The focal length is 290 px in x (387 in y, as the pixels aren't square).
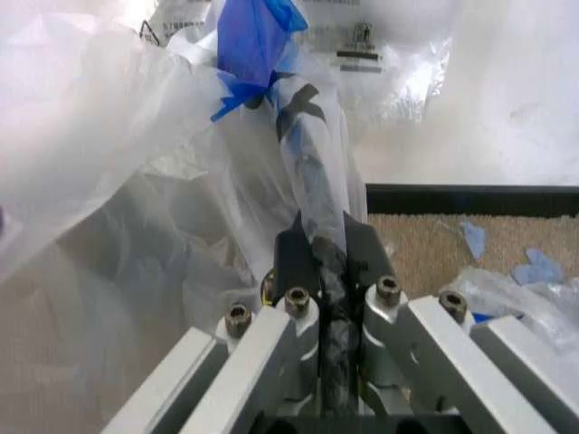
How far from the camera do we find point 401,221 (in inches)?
19.36

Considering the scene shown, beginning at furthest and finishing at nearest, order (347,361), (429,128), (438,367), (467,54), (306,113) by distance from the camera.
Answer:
(429,128) > (467,54) > (306,113) > (347,361) > (438,367)

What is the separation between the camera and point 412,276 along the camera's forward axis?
44.6 centimetres

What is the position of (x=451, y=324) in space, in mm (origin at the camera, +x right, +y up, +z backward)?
(41, -20, -73)

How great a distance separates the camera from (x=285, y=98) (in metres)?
0.118

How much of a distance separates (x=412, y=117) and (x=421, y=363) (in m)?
0.259

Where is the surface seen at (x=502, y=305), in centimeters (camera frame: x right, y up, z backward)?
(24.7, -7.4, -33.3)

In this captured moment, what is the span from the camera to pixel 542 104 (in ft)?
1.223

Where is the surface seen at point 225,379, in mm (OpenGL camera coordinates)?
(-13, -26, -63)

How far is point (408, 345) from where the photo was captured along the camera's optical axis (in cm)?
8.0

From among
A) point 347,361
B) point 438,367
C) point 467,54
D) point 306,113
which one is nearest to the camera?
point 438,367

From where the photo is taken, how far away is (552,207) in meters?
0.482

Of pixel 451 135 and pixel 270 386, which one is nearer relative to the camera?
pixel 270 386

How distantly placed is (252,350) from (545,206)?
1.974 ft

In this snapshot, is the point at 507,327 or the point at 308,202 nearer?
the point at 507,327

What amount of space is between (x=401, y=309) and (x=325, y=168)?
47 mm

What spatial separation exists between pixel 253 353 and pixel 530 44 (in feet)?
1.372

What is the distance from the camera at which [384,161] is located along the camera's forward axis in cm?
43.7

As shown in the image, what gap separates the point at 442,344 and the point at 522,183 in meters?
0.522

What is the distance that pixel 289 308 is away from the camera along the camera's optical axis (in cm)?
8.8

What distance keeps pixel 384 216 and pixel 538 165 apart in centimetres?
23.0

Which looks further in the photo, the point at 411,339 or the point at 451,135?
the point at 451,135

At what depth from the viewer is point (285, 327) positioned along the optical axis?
0.075m
